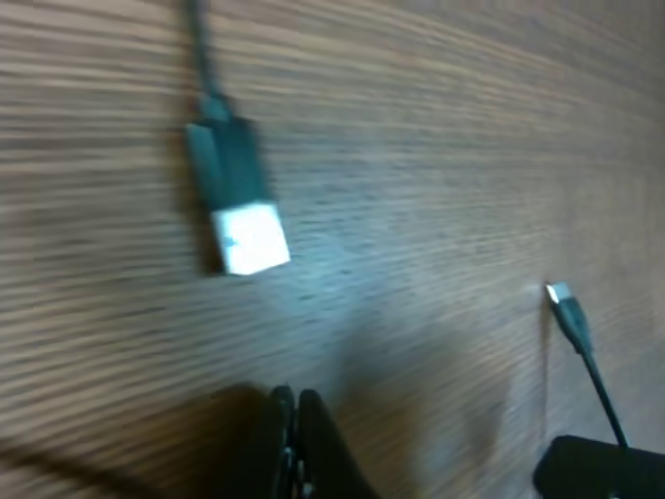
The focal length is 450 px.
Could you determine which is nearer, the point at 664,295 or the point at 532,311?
the point at 532,311

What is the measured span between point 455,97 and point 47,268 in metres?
0.124

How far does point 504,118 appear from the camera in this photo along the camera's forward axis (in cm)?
16.5

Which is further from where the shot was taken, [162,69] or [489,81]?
[489,81]

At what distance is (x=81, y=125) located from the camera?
0.073m

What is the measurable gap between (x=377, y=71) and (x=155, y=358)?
0.298 feet

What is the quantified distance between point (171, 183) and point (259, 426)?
1.83 inches

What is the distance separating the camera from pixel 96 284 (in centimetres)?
7.4

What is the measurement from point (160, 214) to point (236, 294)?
22mm

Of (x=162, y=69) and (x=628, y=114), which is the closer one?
(x=162, y=69)

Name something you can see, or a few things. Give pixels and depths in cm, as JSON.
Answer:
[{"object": "smaller plug", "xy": [563, 302], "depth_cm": 18.5}, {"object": "flat plug", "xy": [237, 208], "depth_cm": 8.5}]

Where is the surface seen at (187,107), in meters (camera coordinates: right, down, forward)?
(-0.028, -0.028, 0.086)

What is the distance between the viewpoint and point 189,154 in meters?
0.086

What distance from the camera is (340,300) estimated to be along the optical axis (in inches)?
4.35

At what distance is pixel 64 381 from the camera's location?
70 mm

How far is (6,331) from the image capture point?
65 mm

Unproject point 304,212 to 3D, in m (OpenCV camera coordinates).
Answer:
(-0.007, -0.008, 0.104)

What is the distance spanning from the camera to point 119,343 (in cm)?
7.6
